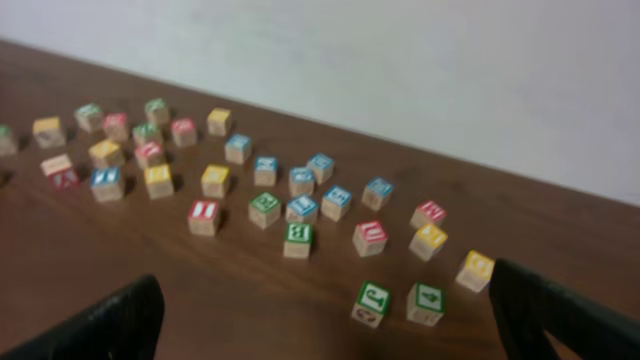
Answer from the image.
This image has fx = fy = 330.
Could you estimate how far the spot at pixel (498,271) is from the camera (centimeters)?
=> 9.1
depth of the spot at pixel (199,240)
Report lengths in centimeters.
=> 40.1
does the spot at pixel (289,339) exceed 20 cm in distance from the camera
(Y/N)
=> Y
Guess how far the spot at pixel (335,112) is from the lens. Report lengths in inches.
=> 23.8
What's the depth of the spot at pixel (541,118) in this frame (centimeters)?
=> 50.3
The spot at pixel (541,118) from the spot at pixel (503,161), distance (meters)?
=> 0.093
